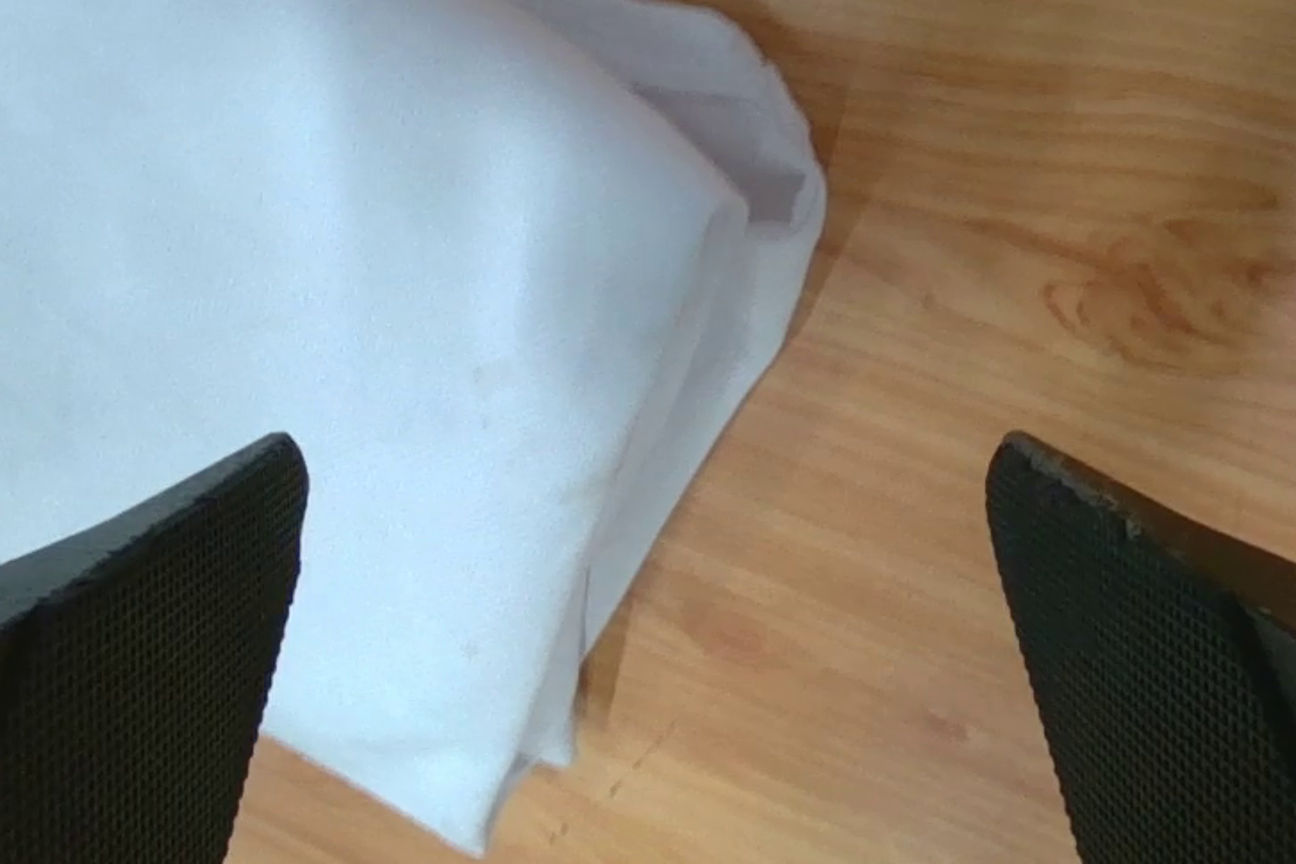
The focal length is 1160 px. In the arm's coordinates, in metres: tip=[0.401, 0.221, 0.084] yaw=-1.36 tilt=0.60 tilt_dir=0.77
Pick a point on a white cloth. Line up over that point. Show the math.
White cloth: at (150, 159)
Going straight down, the gripper lands at: (761, 300)
Gap right in the picture: about -0.102 m
Gap up in the picture: about 0.023 m
Picture right, in the arm's axes = (cos(yaw), sin(yaw)) = (cos(-1.36), sin(-1.36)) = (0.209, -0.978)
Picture up, in the arm's axes = (-sin(yaw), cos(yaw)) = (0.978, 0.209)
Move = gap right * picture right + gap up * picture up = -0.102 * (0.209, -0.978) + 0.023 * (0.978, 0.209) = (0.001, 0.105) m
Target = tip + move = (0.401, 0.221) + (0.001, 0.105) = (0.402, 0.326) m
Length of the move = sqrt(0.001^2 + 0.105^2) = 0.105 m
Lined up to begin with (within 0.02 m)? 0.105 >= 0.02, so no
